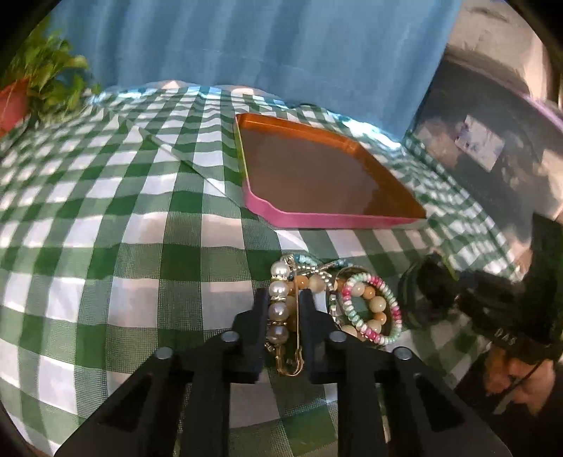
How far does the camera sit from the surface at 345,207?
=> That's 0.234 meters.
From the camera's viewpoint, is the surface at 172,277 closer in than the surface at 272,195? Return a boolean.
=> true
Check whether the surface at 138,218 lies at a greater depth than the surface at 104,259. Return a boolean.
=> true
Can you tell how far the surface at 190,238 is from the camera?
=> Close to 0.141 meters.
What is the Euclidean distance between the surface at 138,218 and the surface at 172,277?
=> Roughly 0.060 meters.
